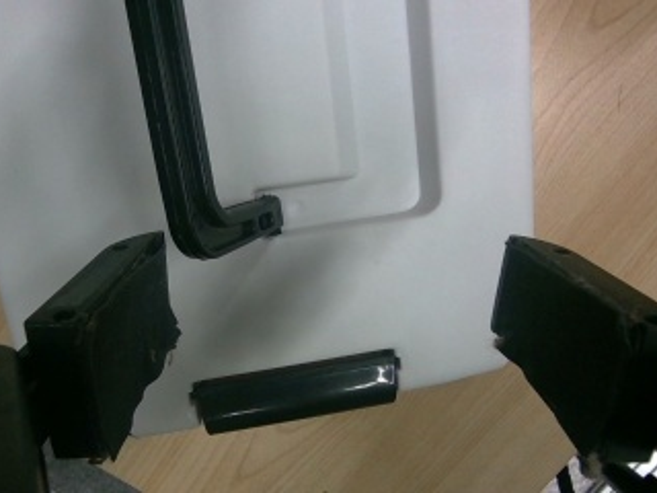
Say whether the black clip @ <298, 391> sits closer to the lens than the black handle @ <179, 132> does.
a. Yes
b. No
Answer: b.
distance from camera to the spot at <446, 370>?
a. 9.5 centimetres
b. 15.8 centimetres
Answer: b.
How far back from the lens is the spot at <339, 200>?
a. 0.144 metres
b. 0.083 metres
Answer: a.
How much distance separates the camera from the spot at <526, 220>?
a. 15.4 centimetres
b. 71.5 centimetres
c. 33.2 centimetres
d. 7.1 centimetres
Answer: a.
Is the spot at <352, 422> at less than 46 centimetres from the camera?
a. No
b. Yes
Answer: b.
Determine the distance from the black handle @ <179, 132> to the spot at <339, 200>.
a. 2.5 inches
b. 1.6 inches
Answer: a.
